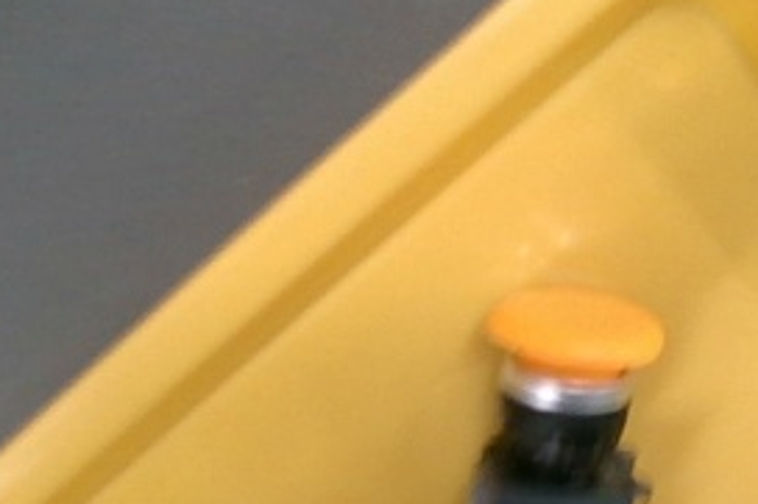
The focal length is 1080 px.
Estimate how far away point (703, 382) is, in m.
0.270
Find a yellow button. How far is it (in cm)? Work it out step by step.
Location: (555, 329)
Endpoints: (489, 332), (661, 332)
Apparent span = 661 - 489 = 172 px
Physical span ~ 3.9 cm
Depth = focal length * physical span / apparent span = 1080 * 3.9 / 172 = 24.5 cm
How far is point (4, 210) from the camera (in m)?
0.249
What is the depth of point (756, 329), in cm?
26.7
